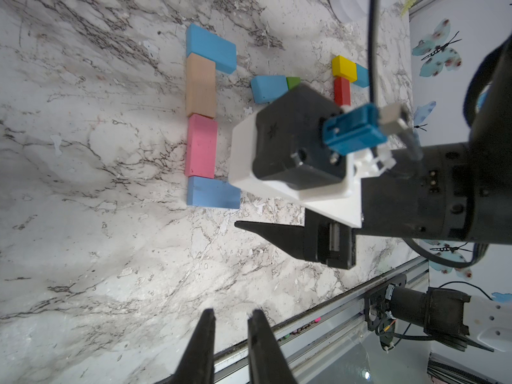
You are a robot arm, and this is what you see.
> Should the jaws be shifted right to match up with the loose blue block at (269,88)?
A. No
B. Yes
B
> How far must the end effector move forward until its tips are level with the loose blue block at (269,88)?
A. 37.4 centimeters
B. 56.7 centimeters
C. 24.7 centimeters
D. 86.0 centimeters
C
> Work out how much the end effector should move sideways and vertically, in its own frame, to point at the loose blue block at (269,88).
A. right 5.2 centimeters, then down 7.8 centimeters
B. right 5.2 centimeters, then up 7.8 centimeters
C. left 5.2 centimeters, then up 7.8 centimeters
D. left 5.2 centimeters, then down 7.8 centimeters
B
